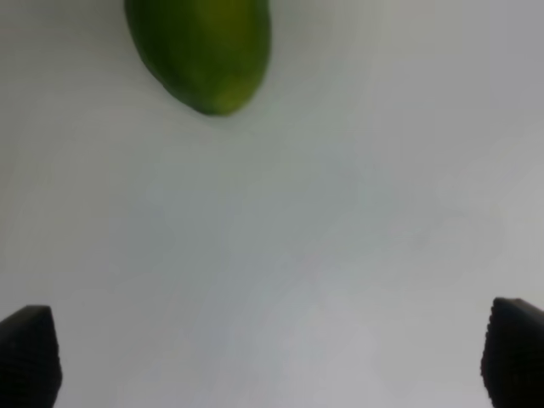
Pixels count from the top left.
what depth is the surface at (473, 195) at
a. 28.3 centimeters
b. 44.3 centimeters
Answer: a. 28.3 centimeters
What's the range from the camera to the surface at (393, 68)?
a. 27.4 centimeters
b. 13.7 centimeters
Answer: a. 27.4 centimeters
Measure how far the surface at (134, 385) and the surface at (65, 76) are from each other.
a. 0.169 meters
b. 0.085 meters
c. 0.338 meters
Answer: a. 0.169 meters
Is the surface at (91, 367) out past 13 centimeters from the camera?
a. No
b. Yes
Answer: b. Yes
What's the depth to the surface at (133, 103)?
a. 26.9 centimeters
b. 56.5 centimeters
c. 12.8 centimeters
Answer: a. 26.9 centimeters
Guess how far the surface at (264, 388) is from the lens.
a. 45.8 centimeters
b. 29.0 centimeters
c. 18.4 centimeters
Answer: b. 29.0 centimeters
